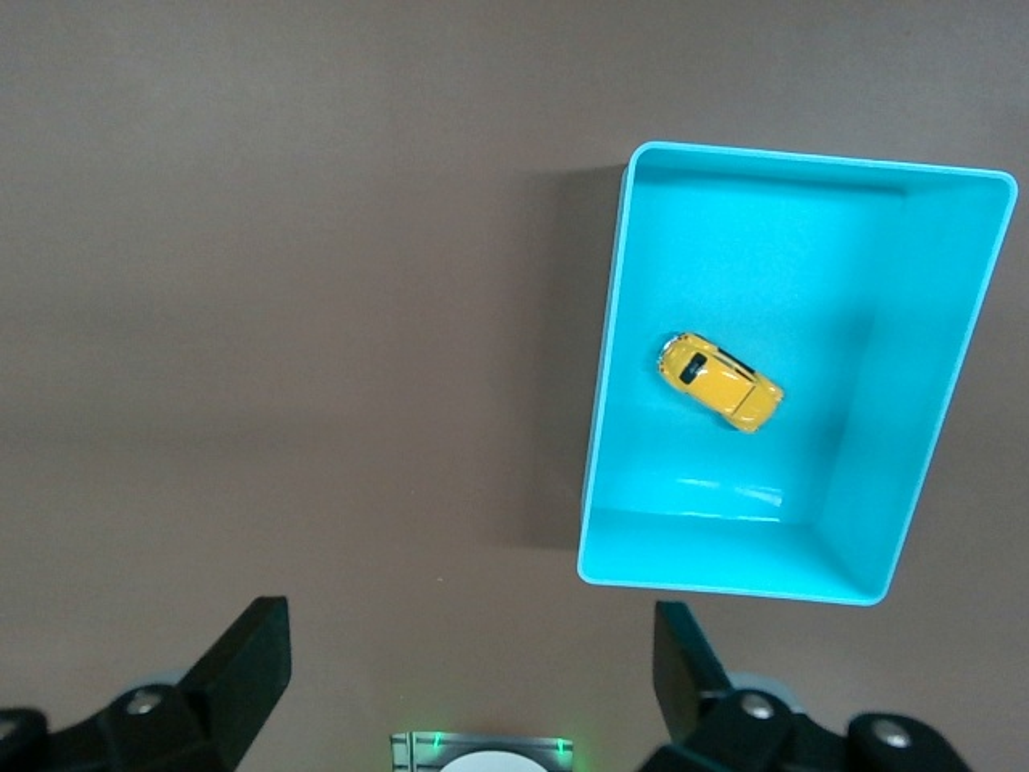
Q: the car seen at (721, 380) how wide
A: I'd say 4.3 centimetres.
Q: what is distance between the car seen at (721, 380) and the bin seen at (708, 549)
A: Looks like 14.0 centimetres.
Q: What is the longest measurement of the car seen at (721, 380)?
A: 10.3 centimetres, roughly.
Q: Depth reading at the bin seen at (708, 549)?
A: I'd estimate 51.0 centimetres.
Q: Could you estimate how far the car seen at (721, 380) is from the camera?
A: About 48.7 centimetres from the camera.
